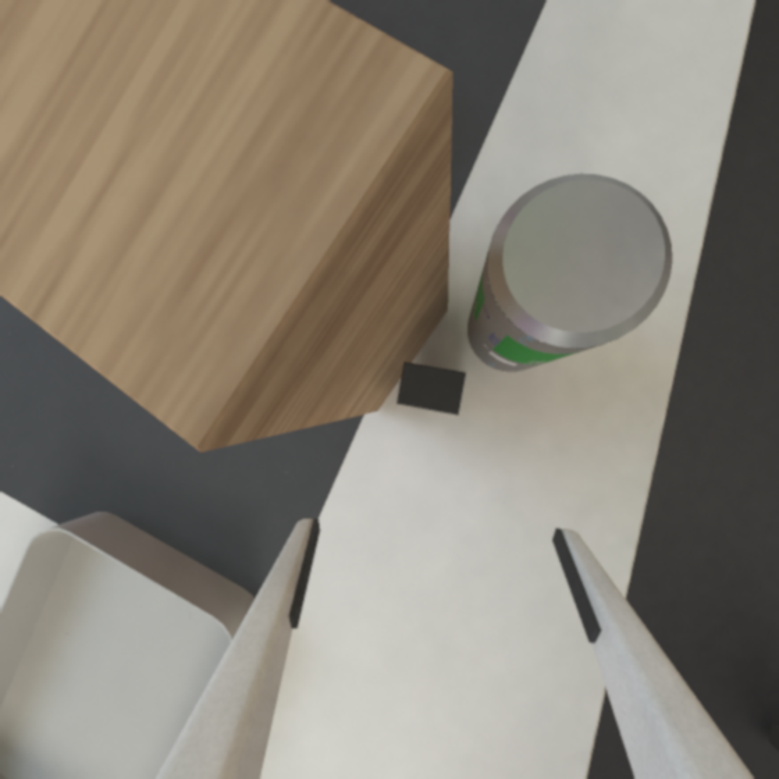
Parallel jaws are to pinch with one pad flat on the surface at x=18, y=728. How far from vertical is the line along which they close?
0 degrees.

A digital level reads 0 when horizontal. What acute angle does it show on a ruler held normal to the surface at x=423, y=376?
90 degrees.

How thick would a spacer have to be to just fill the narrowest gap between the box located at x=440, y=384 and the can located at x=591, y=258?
0.017 m.

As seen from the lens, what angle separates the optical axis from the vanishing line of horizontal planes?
82 degrees.

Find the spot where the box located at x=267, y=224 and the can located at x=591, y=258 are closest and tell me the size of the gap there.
0.014 m.

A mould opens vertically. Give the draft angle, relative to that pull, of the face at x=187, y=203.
90 degrees.

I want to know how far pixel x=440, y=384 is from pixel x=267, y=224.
0.111 m.

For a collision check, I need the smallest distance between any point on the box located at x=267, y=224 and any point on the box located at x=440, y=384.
0.007 m.

